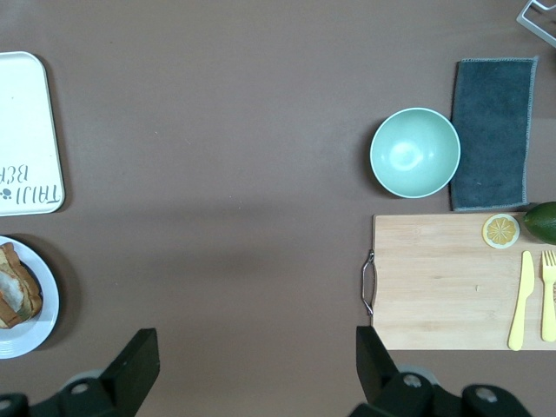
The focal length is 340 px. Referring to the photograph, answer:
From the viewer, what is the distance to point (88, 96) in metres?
0.557

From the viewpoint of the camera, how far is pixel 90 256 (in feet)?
1.949

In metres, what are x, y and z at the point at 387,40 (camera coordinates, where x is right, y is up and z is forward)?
(0.170, 0.269, 0.529)

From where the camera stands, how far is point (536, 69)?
0.528 metres

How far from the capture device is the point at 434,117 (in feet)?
1.642

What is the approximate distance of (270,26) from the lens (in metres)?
0.532

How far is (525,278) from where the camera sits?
0.557 metres

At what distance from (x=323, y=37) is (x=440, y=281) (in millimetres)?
445

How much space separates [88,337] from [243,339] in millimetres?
289

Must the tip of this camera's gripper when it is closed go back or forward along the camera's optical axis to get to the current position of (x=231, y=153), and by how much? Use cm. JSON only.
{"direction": "forward", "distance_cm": 39.6}

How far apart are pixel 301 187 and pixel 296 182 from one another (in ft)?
0.040

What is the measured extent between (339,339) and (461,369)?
0.222 metres

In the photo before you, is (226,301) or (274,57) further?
(226,301)

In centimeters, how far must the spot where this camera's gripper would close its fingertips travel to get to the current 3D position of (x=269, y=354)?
48.4

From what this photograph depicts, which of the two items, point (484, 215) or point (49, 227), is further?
point (49, 227)

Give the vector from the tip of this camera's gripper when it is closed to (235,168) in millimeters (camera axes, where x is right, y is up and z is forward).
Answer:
(-63, 128, 399)

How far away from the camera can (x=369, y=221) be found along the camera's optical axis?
1.860 ft

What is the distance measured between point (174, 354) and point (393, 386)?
1.956 feet

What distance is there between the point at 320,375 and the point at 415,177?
0.386 metres

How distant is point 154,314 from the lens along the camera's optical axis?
0.603 meters

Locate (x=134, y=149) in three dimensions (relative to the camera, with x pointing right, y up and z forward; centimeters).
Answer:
(-24.6, 10.1, 56.6)

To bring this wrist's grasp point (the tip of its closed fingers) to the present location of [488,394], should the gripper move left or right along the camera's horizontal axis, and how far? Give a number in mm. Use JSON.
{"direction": "right", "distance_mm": 69}

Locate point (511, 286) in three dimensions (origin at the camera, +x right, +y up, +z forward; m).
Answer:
(0.389, -0.129, 0.561)

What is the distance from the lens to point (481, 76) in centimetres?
52.8
